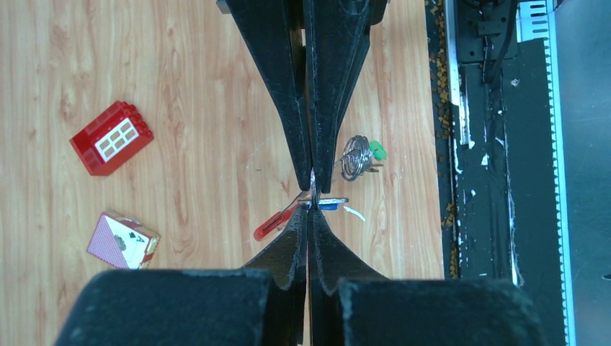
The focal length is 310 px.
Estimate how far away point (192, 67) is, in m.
0.460
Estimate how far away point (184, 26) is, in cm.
46.4
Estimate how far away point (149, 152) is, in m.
0.467
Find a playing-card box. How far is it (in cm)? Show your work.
Location: (124, 241)
Edge pixels: (94, 231), (152, 255)
Span in the image = √((152 - 94)² + (255 - 231)²) = 63 px
Actual span ≈ 9.5 cm
Distance = focal length · actual span / span in the image = 310 · 9.5 / 63 = 46.7 cm
